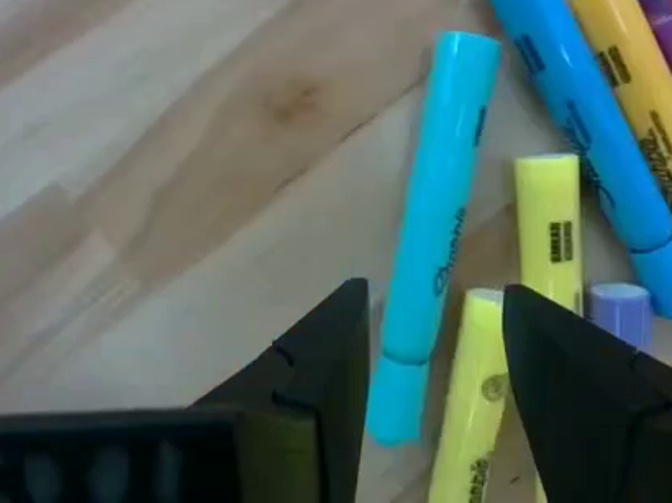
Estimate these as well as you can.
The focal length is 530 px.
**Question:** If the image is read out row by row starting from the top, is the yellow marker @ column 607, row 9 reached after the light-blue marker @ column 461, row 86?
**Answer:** No

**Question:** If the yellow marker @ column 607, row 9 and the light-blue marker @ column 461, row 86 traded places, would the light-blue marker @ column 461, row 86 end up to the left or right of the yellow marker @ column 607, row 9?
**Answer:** Right

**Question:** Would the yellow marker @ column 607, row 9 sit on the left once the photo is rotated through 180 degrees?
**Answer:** Yes

